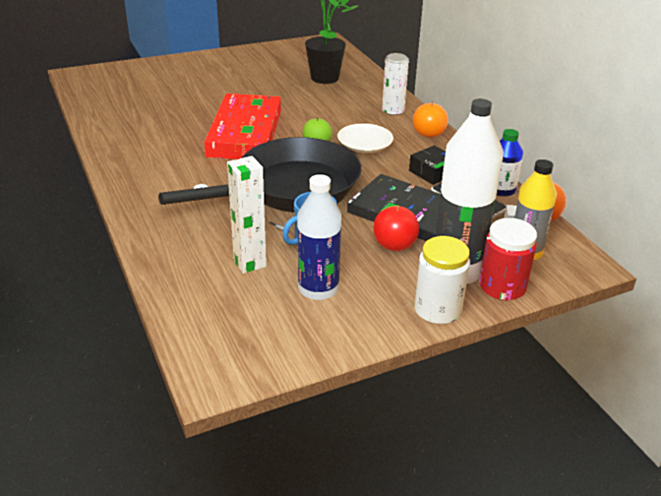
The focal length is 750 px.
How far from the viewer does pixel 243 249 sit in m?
1.243

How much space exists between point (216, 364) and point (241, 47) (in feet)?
3.963

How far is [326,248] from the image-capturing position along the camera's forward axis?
1.162 meters

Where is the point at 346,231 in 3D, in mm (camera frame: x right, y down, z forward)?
(30, -30, 1377)

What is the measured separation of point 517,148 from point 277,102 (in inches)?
22.51

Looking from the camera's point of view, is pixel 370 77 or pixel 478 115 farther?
pixel 370 77

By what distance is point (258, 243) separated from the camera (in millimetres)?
1251

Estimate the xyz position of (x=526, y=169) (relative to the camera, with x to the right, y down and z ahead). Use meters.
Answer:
(0.520, -0.207, 1.975)

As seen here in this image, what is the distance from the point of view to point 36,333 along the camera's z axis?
2103mm

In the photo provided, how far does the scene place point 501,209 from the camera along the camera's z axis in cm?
143.5

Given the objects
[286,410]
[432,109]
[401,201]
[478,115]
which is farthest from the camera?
[286,410]

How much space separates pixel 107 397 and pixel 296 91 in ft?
2.943

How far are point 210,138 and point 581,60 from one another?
0.852 meters

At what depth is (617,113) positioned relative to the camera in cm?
162.6

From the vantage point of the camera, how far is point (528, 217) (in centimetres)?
126.9

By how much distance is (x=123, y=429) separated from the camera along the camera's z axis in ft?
6.027

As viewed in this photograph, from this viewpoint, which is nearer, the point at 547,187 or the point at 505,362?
the point at 547,187
